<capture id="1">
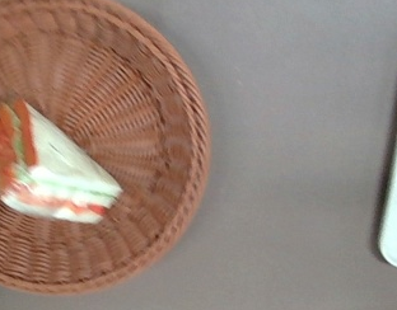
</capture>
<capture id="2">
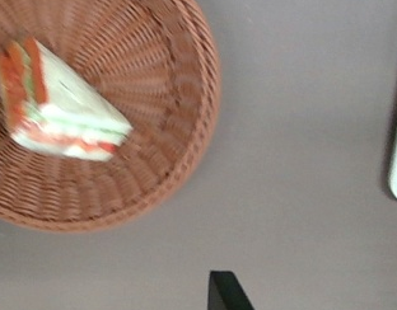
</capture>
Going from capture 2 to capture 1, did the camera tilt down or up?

Up.

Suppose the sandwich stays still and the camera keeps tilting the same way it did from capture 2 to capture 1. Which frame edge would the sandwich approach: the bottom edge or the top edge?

The bottom edge.

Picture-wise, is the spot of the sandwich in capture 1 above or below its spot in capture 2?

Below.

